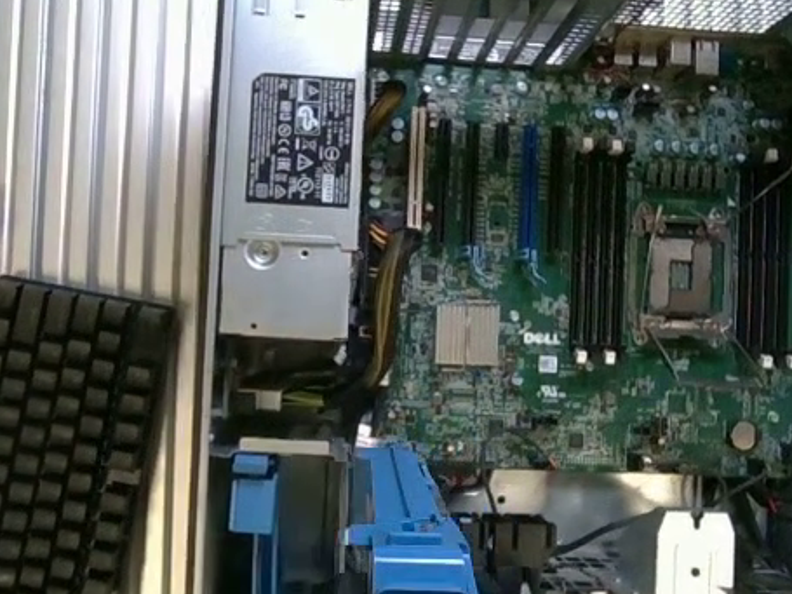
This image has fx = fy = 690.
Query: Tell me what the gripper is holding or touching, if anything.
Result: Nothing that can be seen
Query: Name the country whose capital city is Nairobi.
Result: Kenya
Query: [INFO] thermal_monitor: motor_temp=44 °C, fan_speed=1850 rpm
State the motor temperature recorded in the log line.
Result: The motor temperature recorded is 44 °C.
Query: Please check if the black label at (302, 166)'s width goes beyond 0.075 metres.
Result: Nope.
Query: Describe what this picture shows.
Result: An open Dell computer with a green motherboard, a silver power supply and blue plastic parts sits beside a black keyboard on a ribbed metal surface.
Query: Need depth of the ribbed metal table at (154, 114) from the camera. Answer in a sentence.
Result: The camera is 0.506 metres from the ribbed metal table at (154, 114).
